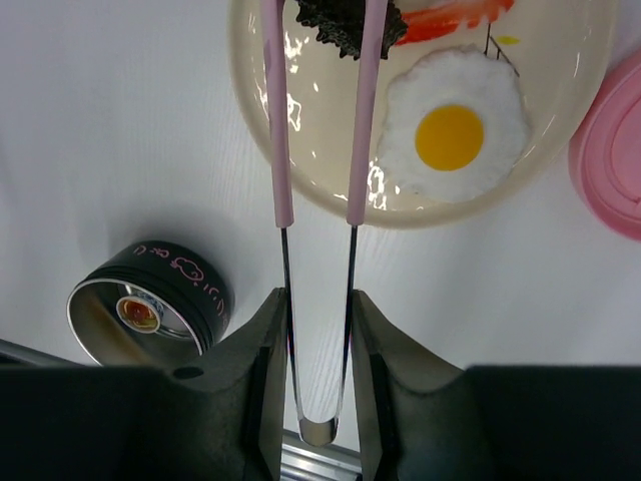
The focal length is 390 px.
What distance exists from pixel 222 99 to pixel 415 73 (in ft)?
0.42

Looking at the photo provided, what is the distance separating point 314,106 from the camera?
250 mm

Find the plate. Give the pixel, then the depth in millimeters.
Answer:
(245, 110), 258 millimeters

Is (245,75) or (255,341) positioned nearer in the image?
(255,341)

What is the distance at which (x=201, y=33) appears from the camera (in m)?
0.25

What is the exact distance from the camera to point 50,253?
37.3cm

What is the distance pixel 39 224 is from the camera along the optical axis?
35.7 centimetres

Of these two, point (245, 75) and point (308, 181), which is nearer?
point (245, 75)

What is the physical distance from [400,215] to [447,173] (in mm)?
43

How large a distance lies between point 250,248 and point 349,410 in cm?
20.4

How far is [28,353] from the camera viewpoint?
0.47 meters

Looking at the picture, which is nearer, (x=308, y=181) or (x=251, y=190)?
(x=308, y=181)

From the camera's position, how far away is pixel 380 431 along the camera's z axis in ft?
0.22

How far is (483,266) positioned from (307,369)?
194mm

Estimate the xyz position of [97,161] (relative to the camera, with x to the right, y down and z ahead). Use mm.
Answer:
(-181, -66, 311)

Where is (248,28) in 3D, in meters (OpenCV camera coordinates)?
(-0.046, -0.130, 0.235)

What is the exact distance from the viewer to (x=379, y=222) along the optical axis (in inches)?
10.87

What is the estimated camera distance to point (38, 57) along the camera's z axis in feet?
0.91
